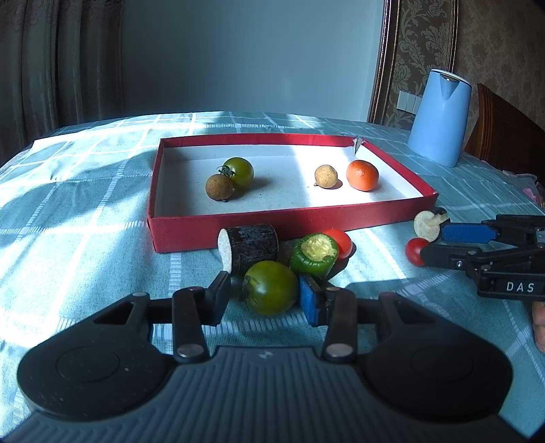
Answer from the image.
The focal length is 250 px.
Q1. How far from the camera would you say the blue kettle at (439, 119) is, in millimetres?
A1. around 470 mm

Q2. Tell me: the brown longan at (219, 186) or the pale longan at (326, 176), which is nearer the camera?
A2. the brown longan

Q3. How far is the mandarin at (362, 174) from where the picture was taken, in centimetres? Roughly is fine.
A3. around 29 cm

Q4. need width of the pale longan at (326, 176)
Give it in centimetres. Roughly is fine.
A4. around 3 cm

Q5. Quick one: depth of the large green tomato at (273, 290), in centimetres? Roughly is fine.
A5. around 14 cm

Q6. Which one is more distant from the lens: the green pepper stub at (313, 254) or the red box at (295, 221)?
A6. the red box

